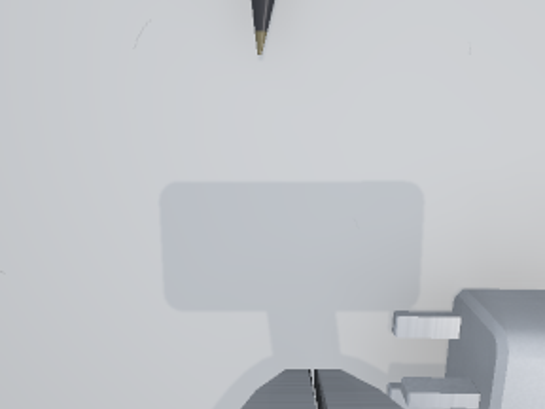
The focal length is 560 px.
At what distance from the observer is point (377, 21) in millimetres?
145

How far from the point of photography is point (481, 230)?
15.4 cm

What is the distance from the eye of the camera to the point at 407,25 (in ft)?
0.475

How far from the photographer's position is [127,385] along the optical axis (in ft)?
0.539
